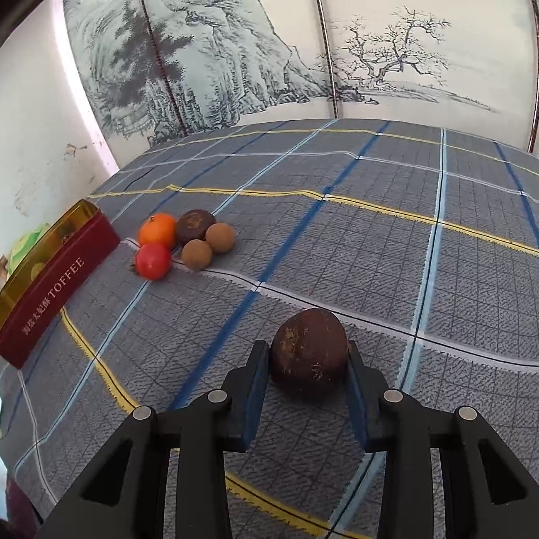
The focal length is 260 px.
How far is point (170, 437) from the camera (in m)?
0.062
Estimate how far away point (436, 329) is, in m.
0.128
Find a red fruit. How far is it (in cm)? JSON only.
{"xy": [153, 261], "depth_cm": 17.5}
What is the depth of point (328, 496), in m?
0.082
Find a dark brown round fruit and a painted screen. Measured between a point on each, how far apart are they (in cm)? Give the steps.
Dark brown round fruit: pixel (310, 350), depth ≈ 10.2 cm
Painted screen: pixel (302, 62), depth ≈ 44.3 cm
Difference in the image plane ≈ 54.9 cm
Depth difference = 44.3 − 10.2 = 34.1 cm
Distance = √(difference in the image plane² + depth difference²) = √(54.9² + 34.1²) = 64.6 cm
